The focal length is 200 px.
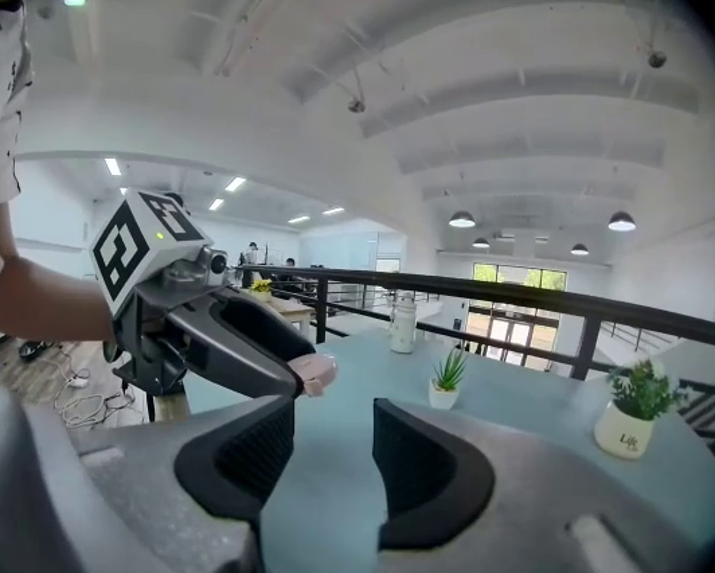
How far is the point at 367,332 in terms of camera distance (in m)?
0.854

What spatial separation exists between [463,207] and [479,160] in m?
1.871

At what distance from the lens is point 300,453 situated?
0.226 m

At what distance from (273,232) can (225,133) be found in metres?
4.095

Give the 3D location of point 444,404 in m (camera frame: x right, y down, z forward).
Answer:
(0.177, 0.230, 0.357)

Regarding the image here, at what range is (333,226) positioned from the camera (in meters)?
6.145

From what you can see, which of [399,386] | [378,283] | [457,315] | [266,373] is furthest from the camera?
[457,315]

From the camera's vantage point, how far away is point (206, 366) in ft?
0.351

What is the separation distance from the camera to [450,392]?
1.166 ft

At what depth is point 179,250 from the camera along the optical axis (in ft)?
0.370

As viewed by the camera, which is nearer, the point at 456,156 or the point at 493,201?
the point at 456,156

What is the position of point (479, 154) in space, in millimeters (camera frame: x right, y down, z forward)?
(2429, -2606, 3410)

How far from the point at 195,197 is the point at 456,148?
20.663ft

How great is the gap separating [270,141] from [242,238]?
3773 mm

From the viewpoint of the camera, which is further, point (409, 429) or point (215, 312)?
point (215, 312)

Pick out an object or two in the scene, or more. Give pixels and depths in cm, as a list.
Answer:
- tape measure [313, 370]: 13.9 cm

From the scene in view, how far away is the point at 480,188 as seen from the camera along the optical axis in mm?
4328

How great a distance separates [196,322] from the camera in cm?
10.9
